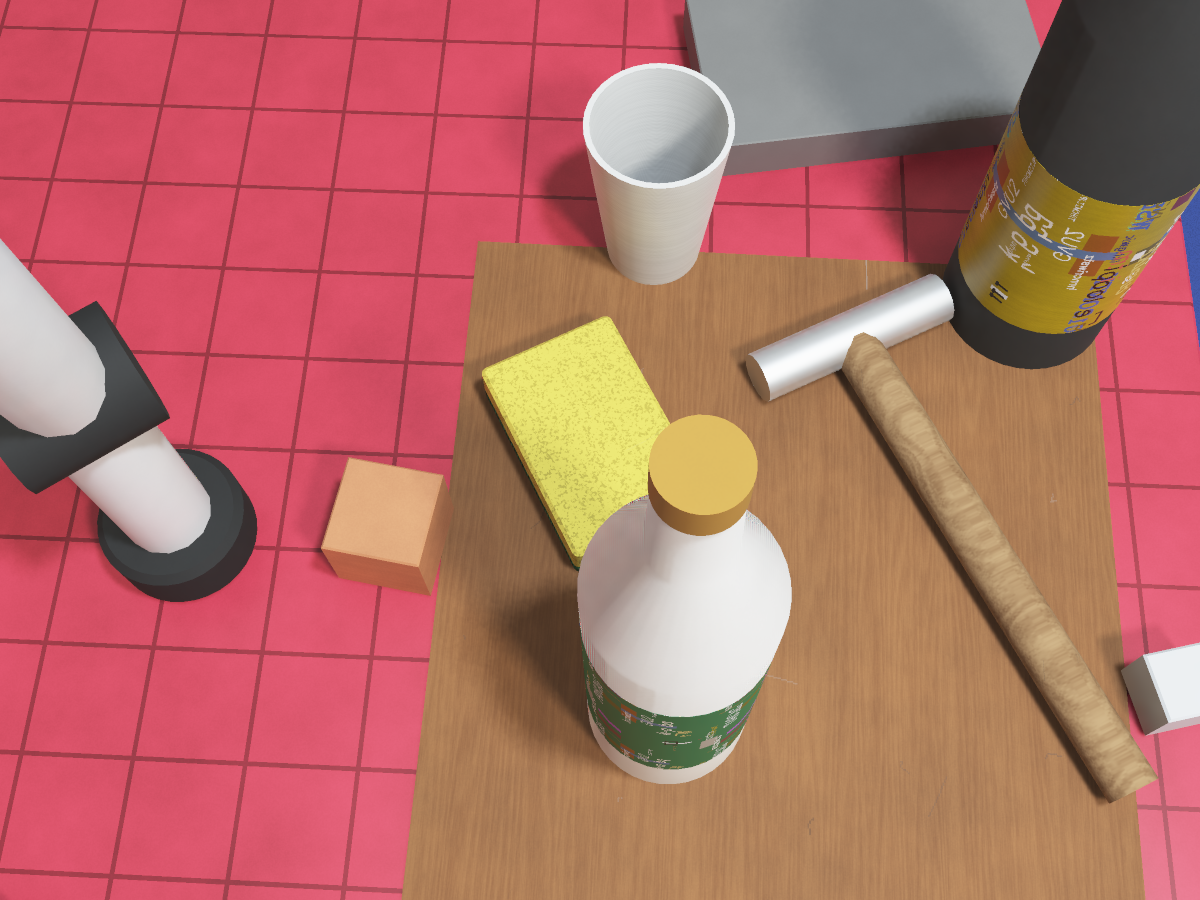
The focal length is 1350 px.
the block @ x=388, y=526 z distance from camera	63.5 centimetres
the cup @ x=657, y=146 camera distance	71.2 centimetres
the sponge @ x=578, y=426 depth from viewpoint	67.7 centimetres
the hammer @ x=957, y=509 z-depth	65.9 centimetres
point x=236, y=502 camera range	65.6 centimetres
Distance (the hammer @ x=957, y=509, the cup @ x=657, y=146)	24.4 centimetres
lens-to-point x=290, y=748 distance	64.3 centimetres
